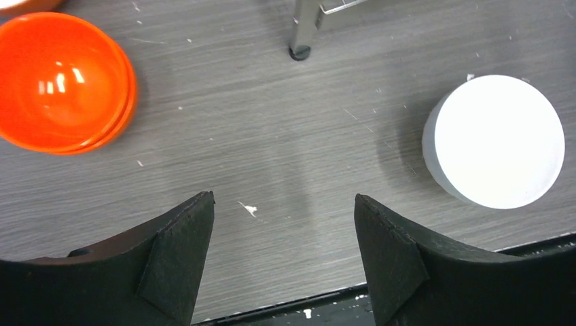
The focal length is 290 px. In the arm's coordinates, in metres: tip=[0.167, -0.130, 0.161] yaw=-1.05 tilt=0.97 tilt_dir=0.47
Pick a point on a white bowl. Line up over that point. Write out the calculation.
White bowl: pixel (492, 137)
Where the gripper would land: (274, 196)
Gap right in the picture: about 0.188 m
Gap up in the picture: about 0.052 m
Picture right, in the arm's axes = (cos(yaw), sin(yaw)) = (cos(-1.05), sin(-1.05)) = (0.498, -0.867)
Picture up, in the arm's axes = (-sin(yaw), cos(yaw)) = (0.867, 0.498)
Move = gap right * picture right + gap up * picture up = 0.188 * (0.498, -0.867) + 0.052 * (0.867, 0.498) = (0.139, -0.137) m
New position = tip + move = (0.167, -0.130) + (0.139, -0.137) = (0.306, -0.267) m
Length of the move = sqrt(0.139^2 + (-0.137)^2) = 0.195 m
Lined up before moving (within 0.02 m)? 0.195 >= 0.02, so no
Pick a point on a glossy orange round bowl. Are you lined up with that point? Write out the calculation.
Glossy orange round bowl: pixel (64, 81)
Where the gripper would land: (274, 196)
Gap right in the picture: about -0.186 m
Gap up in the picture: about 0.101 m
Picture right, in the arm's axes = (cos(yaw), sin(yaw)) = (cos(-1.05), sin(-1.05)) = (0.498, -0.867)
Picture up, in the arm's axes = (-sin(yaw), cos(yaw)) = (0.867, 0.498)
Move = gap right * picture right + gap up * picture up = -0.186 * (0.498, -0.867) + 0.101 * (0.867, 0.498) = (-0.005, 0.212) m
New position = tip + move = (0.167, -0.130) + (-0.005, 0.212) = (0.162, 0.082) m
Length of the move = sqrt((-0.005)^2 + 0.212^2) = 0.212 m
Lined up (within 0.02 m)? 0.212 >= 0.02, so no
